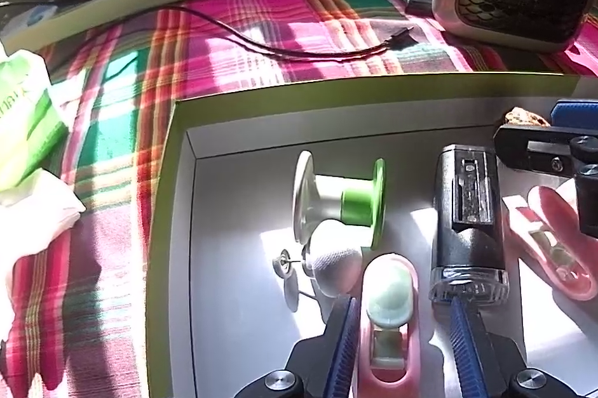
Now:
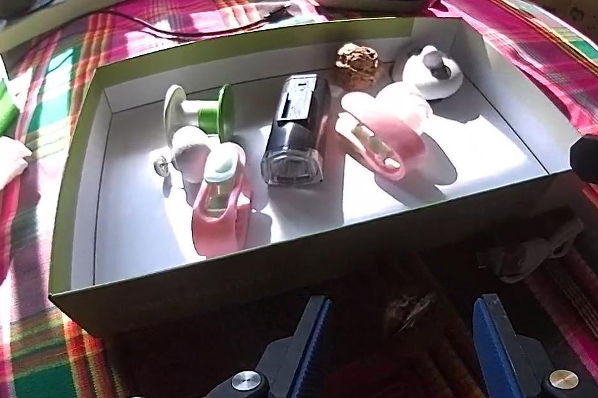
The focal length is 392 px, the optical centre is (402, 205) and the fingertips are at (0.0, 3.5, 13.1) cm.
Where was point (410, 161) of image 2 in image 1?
out of view
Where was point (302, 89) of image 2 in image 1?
[472, 172]
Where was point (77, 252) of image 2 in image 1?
[177, 388]
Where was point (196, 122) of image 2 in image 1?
[337, 212]
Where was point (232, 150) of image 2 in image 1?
[401, 269]
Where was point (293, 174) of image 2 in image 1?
[470, 296]
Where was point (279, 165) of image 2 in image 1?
[457, 286]
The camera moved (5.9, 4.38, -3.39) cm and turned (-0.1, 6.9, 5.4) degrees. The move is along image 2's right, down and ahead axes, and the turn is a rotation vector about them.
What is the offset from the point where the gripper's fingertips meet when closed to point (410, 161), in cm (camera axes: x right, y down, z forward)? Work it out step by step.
In image 1: out of view, so can't triangulate
Depth by eye ≈ 17.8 cm
Right of the camera = (x - centre x) * depth / focal length = (410 - 402) * 17.8 / 392 = 0.4 cm
Down from the camera = (y - centre y) * depth / focal length = (161 - 205) * 17.8 / 392 = -2.0 cm
From the fingertips = (right, down, depth) - fingertips = (0.4, -2.0, 17.8) - (0.0, 3.5, 13.1) = (0.4, -5.5, 4.7) cm
Would closing now pinch that exact spot? no
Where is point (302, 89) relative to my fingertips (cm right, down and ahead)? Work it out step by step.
In image 1: (472, 172)
Lens distortion: small
With the camera's turn undone = (472, 172) rotated by (0.1, -6.9, -5.4) degrees = (421, 168)
Parallax in x = 421 - 302 = 119 px
Pixels from centre = 421 - 402 = 19 px
Depth = (focal length * move right - pixels from centre * move ahead) / parallax = (392 * 5.9 - 19 * (-3.39)) / 119 = (2312.8 - (-64.41)) / 119 = 2377.21 / 119 = 20.0 cm
Right of the camera ≈ -5.3 cm
Down from the camera ≈ -6.2 cm
From the fingertips = (right, down, depth) - fingertips = (-5.3, -6.2, 20.0) - (0.0, 3.5, 13.1) = (-5.3, -9.7, 6.9) cm
Would closing now pinch that exact spot? no
